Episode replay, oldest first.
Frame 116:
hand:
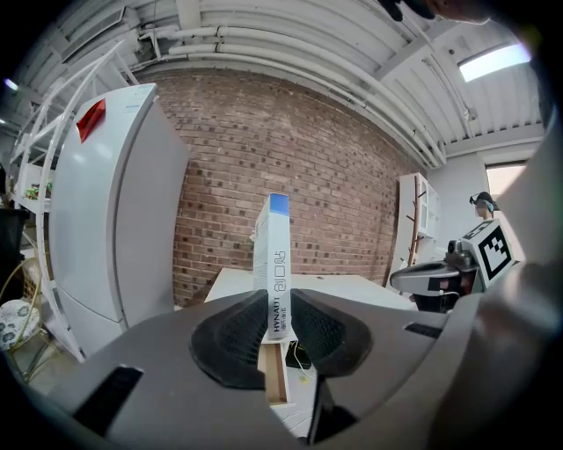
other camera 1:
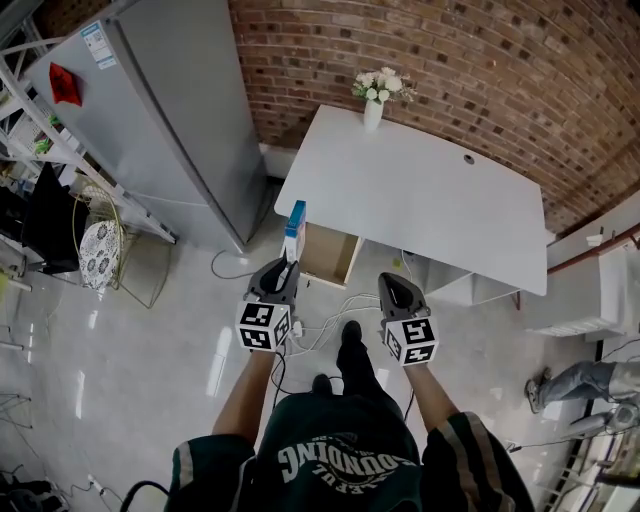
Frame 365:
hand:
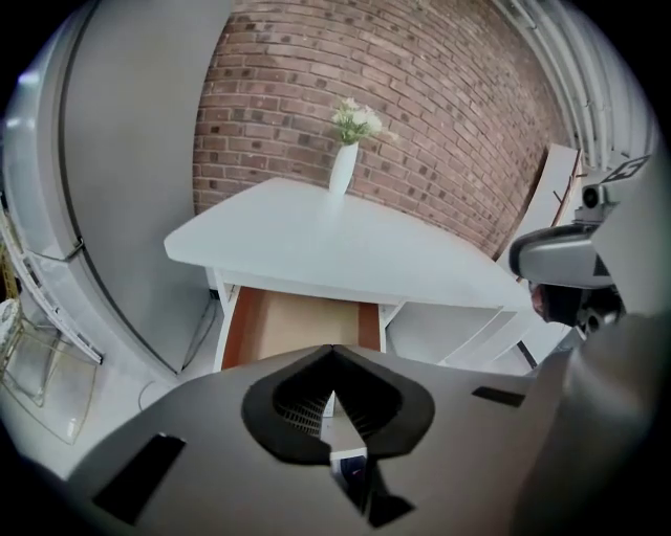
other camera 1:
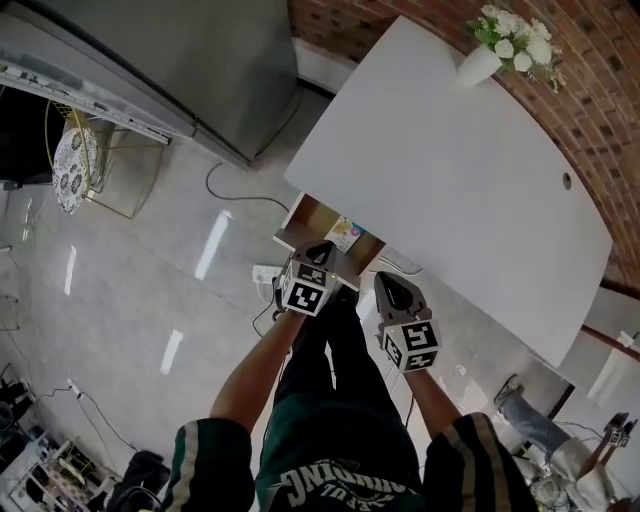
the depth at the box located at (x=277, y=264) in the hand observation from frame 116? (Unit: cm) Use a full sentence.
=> The photo places the box located at (x=277, y=264) in the hand observation from frame 116 at a depth of 11.5cm.
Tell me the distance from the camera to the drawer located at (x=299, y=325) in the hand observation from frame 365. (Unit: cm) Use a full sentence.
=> From the lens, the drawer located at (x=299, y=325) in the hand observation from frame 365 is about 35.5cm away.
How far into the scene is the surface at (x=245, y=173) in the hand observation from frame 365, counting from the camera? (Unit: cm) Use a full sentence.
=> From where the picture was taken, the surface at (x=245, y=173) in the hand observation from frame 365 is about 55.2cm away.
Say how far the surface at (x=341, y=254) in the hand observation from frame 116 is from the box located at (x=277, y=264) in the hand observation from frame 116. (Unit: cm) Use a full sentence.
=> As the crow flies, the surface at (x=341, y=254) in the hand observation from frame 116 to the box located at (x=277, y=264) in the hand observation from frame 116 is 118.7cm.
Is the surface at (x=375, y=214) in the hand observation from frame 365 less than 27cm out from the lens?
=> no
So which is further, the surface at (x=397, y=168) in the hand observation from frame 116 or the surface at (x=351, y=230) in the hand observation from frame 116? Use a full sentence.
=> Comparing the surface at (x=397, y=168) in the hand observation from frame 116 with the surface at (x=351, y=230) in the hand observation from frame 116, the object at greater depth is the surface at (x=397, y=168) in the hand observation from frame 116.
